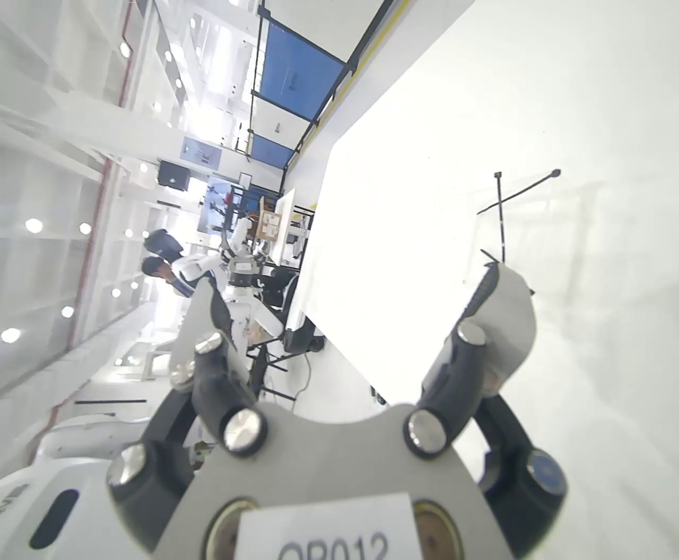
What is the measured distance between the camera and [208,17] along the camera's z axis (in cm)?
337.1

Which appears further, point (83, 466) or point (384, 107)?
point (384, 107)

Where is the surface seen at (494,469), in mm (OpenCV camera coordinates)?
(41, 62, 71)

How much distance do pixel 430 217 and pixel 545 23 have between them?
0.741 feet

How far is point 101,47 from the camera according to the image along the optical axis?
2901 millimetres

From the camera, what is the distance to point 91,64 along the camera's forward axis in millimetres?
2882

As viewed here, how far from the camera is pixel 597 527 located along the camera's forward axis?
0.138 m

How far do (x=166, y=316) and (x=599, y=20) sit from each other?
6.315 metres

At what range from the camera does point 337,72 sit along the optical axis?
2746 mm

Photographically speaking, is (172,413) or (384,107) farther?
(384,107)

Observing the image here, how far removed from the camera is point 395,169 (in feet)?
1.509

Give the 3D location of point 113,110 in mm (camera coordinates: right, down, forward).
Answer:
(-3012, -1881, 2909)

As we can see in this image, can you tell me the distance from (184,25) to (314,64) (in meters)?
2.534

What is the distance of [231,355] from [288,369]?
3.022m

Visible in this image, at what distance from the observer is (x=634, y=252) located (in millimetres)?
154

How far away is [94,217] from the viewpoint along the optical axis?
3.742 meters

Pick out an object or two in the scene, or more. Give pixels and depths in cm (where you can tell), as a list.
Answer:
- table [425, 132]: 39.4 cm
- zip ties [501, 202]

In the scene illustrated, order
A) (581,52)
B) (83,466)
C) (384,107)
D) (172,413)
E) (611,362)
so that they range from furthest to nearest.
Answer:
1. (384,107)
2. (83,466)
3. (581,52)
4. (611,362)
5. (172,413)
